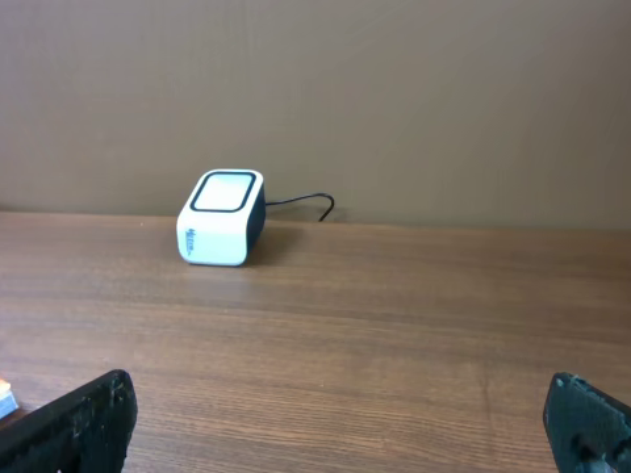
Estimate the distance from the camera to the spot at pixel (25, 333). [inches] Roughly is fine. Leave out the unit. 17
Estimate the distance from the camera to the spot at pixel (245, 289). [inches] Roughly is fine. Leave out the unit. 19
Estimate the distance from the camera to the spot at pixel (191, 339). [inches] Roughly is fine. Leave out the unit. 16
Estimate the distance from the camera to the spot at pixel (333, 105). [inches] Roughly is fine. Leave out the unit. 23
